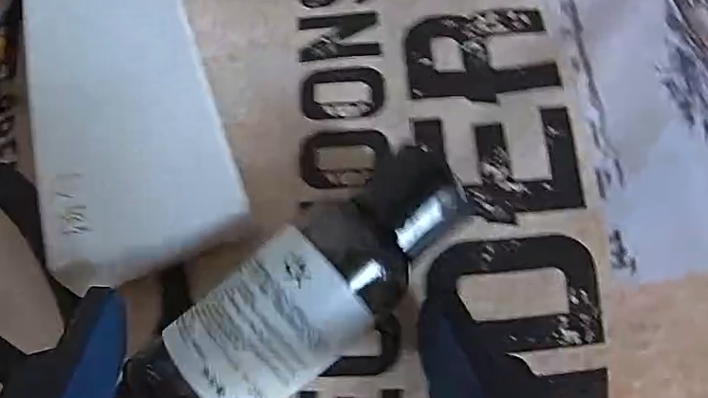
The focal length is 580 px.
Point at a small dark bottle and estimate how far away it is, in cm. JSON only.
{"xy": [275, 324], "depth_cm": 10.0}
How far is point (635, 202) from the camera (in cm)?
10.7
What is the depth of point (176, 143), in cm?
12.5
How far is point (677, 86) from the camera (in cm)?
11.5
